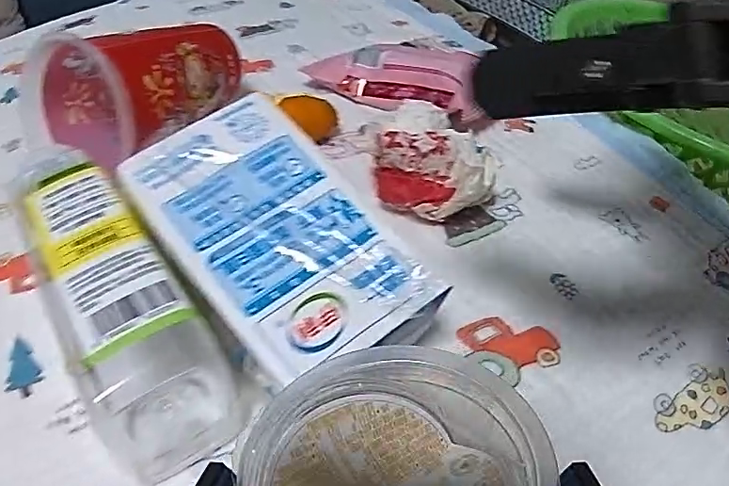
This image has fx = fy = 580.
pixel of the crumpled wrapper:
(438, 165)
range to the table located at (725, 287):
0.268 m.
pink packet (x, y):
(396, 75)
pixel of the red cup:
(137, 89)
